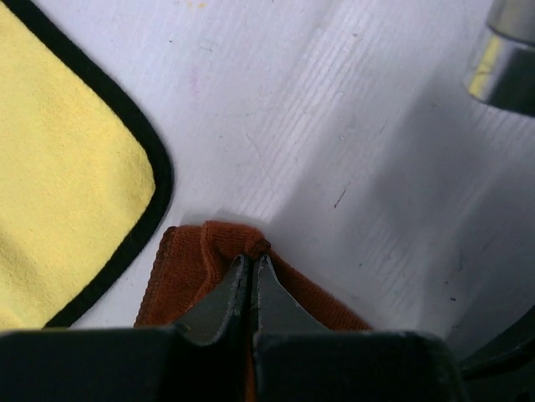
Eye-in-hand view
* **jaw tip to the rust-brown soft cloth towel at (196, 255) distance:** 0.032 metres.
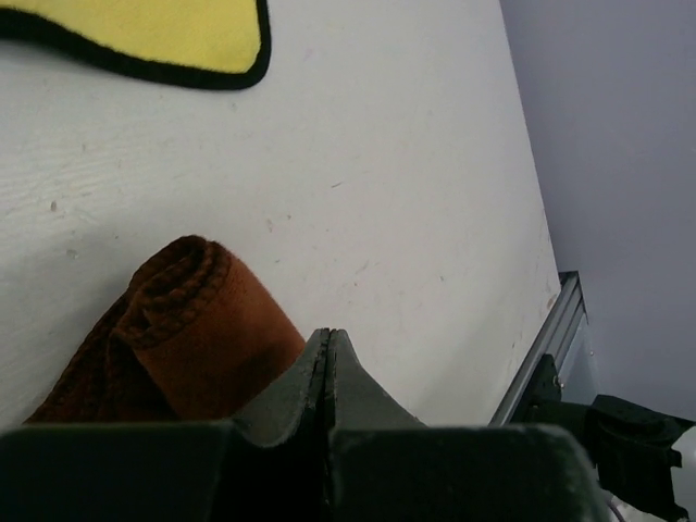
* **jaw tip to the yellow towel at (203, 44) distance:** 0.162 metres.
